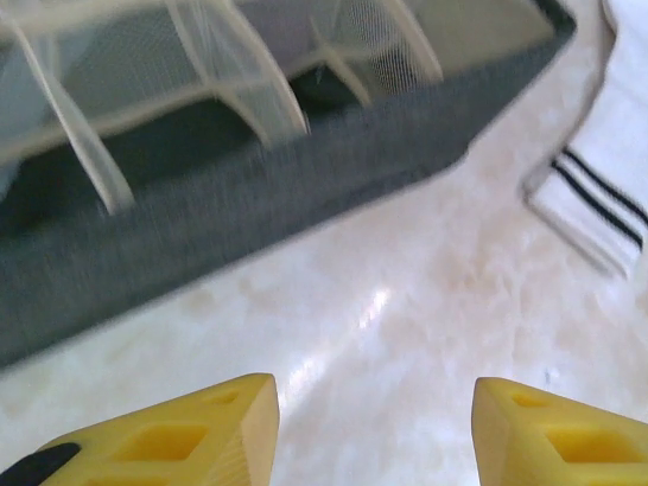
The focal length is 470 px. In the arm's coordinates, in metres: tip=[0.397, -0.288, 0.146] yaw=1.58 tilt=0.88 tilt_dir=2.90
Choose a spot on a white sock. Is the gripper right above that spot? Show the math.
White sock: pixel (645, 135)
Spot straight below the gripper: (294, 410)
Gap right in the picture ≈ 0.231 m
Gap up in the picture ≈ 0.182 m
Picture right, in the arm's axes = (cos(yaw), sin(yaw)) = (cos(1.58), sin(1.58)) = (-0.009, 1.000)
Picture up, in the arm's axes = (-sin(yaw), cos(yaw)) = (-1.000, -0.009)
Move = gap right × picture right + gap up × picture up = 0.231 × (-0.009, 1.000) + 0.182 × (-1.000, -0.009) = (-0.184, 0.229) m
Goal = tip + move = (0.397, -0.288) + (-0.184, 0.229) = (0.213, -0.059) m
Distance to move = √((-0.184)² + 0.229²) = 0.294 m
Lined up (within 0.02 m)? 0.294 ≥ 0.02, so no
